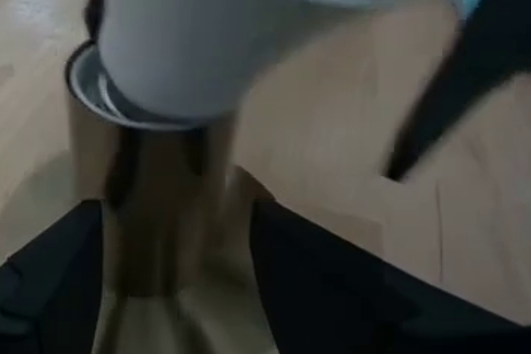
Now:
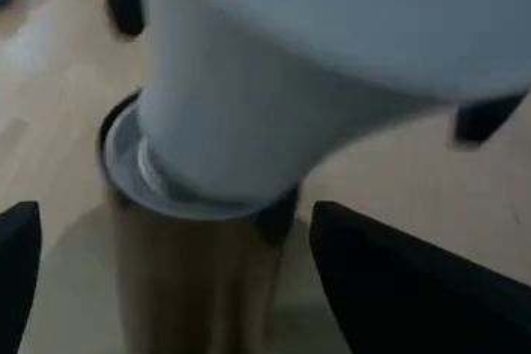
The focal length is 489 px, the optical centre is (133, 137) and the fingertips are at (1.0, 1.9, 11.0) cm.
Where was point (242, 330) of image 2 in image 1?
[176, 251]
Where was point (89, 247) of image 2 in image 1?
[49, 185]
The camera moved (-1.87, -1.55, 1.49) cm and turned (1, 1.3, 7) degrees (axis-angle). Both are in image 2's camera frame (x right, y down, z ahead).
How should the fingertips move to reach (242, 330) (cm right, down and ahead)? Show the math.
Same point in image 1: (176, 251)
Lens distortion: small
Without the rotation = (176, 251) rotated by (-1, -1.3, -7) degrees = (179, 254)
Parallax in y = 254 - 330 = -76 px
Pixels from centre = 254 - 137 = 117 px
Depth = (focal length · move down - pixels from centre · move ahead) / parallax = (489 · (-1.55) - 117 · 1.49) / (-76) = (-757.95 - 174.33) / (-76) = -932.28 / (-76) = 12.3 cm
Right of the camera = (x - centre x) · depth / focal length = (242 - 133) · 12.3 / 489 = 2.7 cm
Down from the camera = (y - centre y) · depth / focal length = (330 - 137) · 12.3 / 489 = 4.9 cm
Offset = (right, down, depth) - fingertips = (2.7, 4.9, 12.3) - (1.0, 1.9, 11.0) = (1.7, 3.0, 1.3) cm
If I closed now, would that point be between the fingertips? no
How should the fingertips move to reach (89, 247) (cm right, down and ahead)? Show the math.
Same point in image 1: (49, 185)
Lens distortion: small
Without the rotation = (49, 185) rotated by (-1, -1.3, -7) degrees = (44, 204)
Parallax in x = 44 - 89 = -45 px
Pixels from centre = 44 - 133 = -89 px
Depth = (focal length · move right - pixels from centre · move ahead) / parallax = (489 · (-1.87) - (-89) · 1.49) / (-45) = (-914.43 - (-132.61)) / (-45) = -781.82 / (-45) = 17.4 cm
Right of the camera = (x - centre x) · depth / focal length = (89 - 133) · 17.4 / 489 = -1.6 cm
Down from the camera = (y - centre y) · depth / focal length = (247 - 137) · 17.4 / 489 = 3.9 cm
Offset = (right, down, depth) - fingertips = (-1.6, 3.9, 17.4) - (1.0, 1.9, 11.0) = (-2.6, 2.0, 6.4) cm
If I closed now, would that point be between the fingertips? no
